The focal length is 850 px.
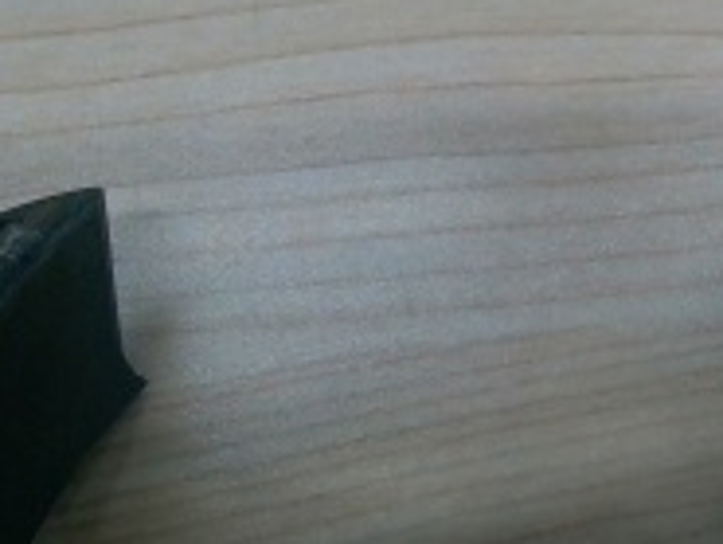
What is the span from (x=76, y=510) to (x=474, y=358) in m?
0.047

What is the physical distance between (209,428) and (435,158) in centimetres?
4.3

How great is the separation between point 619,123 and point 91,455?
77 millimetres

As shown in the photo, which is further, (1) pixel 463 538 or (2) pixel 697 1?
(2) pixel 697 1

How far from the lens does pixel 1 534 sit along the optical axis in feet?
0.241

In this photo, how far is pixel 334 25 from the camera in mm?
117

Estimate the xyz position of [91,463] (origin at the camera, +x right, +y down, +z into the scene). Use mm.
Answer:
(-30, 21, 98)

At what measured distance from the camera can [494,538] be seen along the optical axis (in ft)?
0.304

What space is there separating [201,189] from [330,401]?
0.032 meters

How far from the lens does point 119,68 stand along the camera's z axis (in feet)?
0.380

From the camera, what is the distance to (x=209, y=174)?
0.359ft

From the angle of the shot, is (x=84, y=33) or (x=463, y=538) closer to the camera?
(x=463, y=538)

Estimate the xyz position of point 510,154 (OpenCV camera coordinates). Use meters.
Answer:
(0.019, -0.015, 0.109)

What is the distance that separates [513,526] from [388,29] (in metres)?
0.067

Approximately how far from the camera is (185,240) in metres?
0.106

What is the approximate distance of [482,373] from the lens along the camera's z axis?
0.099 meters

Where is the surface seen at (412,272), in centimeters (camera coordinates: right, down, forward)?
(0.6, 0.0, 10.4)

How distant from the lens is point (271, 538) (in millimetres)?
94

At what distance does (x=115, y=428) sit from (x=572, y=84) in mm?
72

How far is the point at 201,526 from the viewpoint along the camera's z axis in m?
0.095
